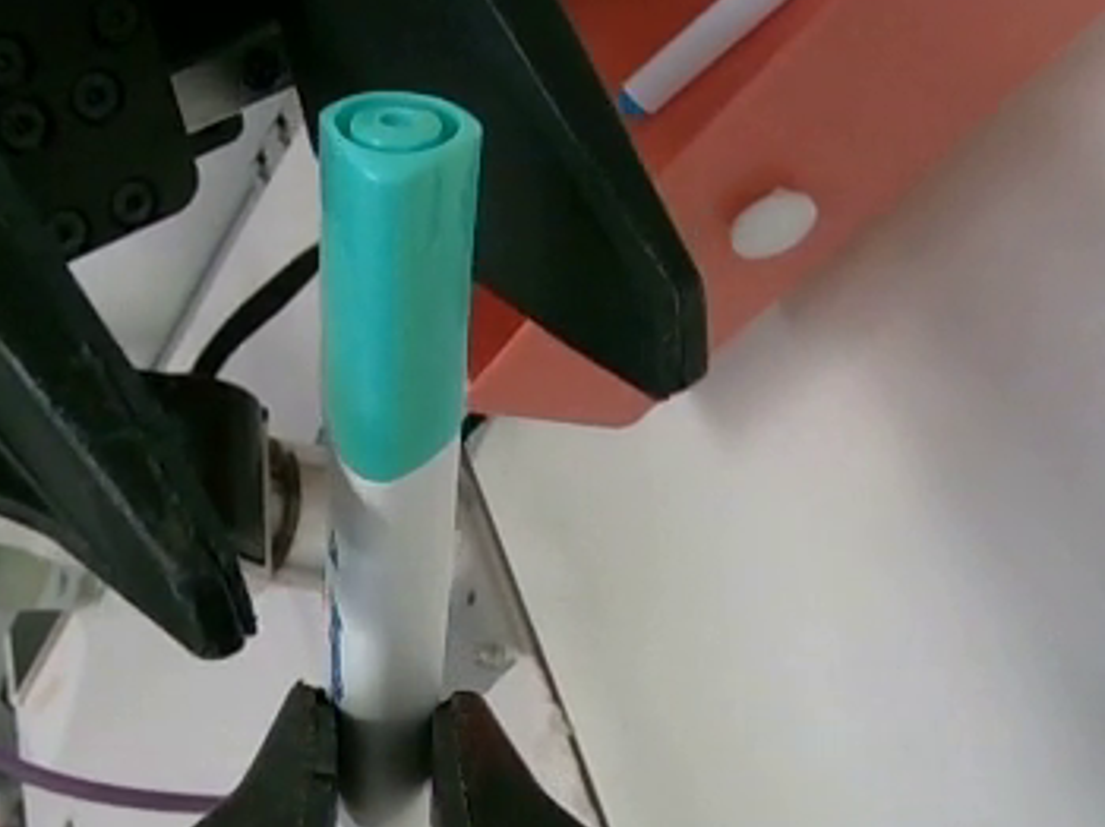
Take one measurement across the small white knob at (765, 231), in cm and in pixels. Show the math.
True size: about 2.2 cm
Edges: (735, 251), (814, 199)
Apparent size = sqrt((814 - 735)^2 + (251 - 199)^2) = 95 px
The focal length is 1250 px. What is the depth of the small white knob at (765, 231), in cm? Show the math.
Depth = focal length * true size / apparent size = 1250 * 2.2 / 95 = 28.9 cm
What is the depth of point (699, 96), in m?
0.366
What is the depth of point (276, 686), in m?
0.690
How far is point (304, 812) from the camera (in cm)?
10.3
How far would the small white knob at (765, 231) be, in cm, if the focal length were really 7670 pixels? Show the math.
Depth = focal length * true size / apparent size = 7670 * 2.2 / 95 = 177.6 cm
